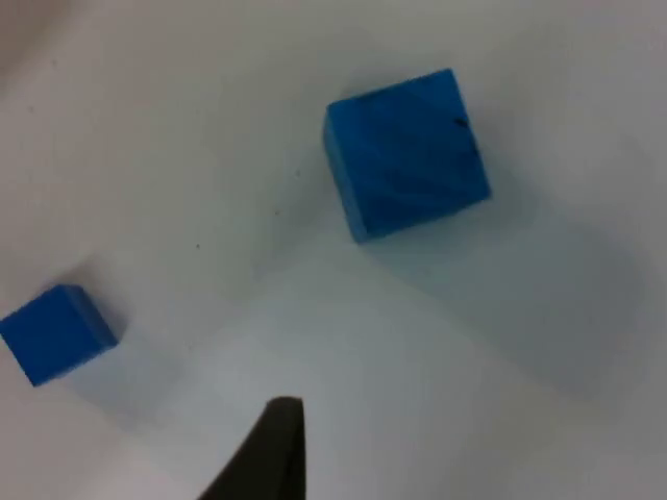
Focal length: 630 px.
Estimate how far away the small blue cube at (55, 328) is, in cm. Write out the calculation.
Real span ≈ 3.0 cm
Edge pixels: (36, 297), (78, 366)
Span in pixels = √((78 - 36)² + (366 - 297)²) = 81 px
Distance from the camera = focal length × real span / span in pixels = 630 × 3.0 / 81 = 23.3 cm
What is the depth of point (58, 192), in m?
0.269
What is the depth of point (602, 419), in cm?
28.3
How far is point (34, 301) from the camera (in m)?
0.240
